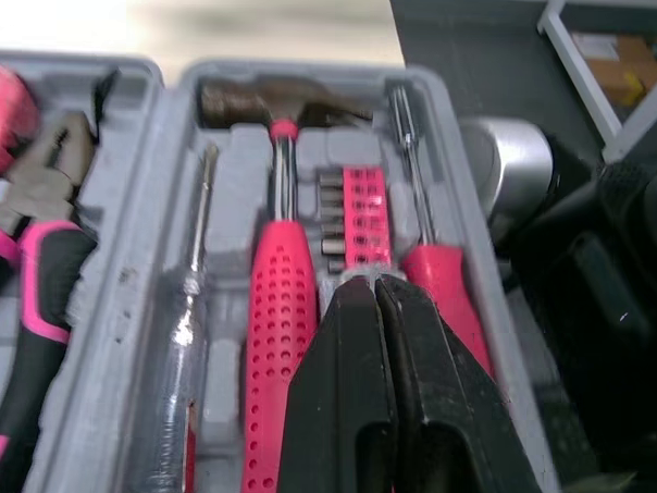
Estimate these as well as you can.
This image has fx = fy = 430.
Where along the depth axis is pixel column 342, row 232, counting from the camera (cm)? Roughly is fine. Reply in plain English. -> From the viewpoint of this photo, pixel column 342, row 232 is 16 cm away.
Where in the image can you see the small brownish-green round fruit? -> I don't see a small brownish-green round fruit.
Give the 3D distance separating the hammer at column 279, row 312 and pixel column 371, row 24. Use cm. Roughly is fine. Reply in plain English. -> In the real scene, the hammer at column 279, row 312 and pixel column 371, row 24 are separated by 20 cm, point to point.
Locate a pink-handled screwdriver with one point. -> column 443, row 295
